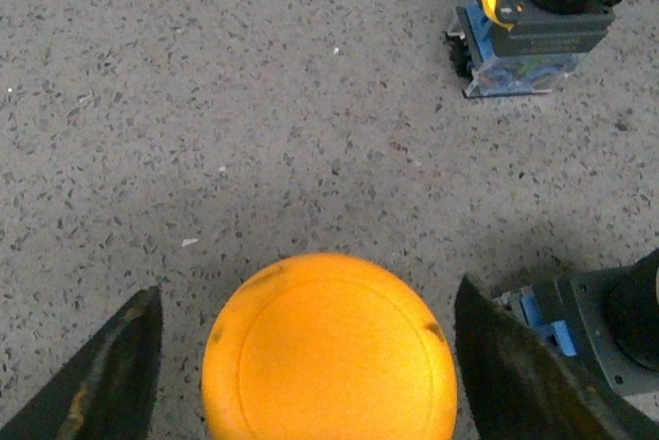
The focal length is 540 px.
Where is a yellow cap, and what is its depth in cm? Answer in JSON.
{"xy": [329, 381], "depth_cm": 7.6}
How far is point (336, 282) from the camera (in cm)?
8.2
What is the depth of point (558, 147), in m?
0.18
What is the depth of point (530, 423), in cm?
7.6
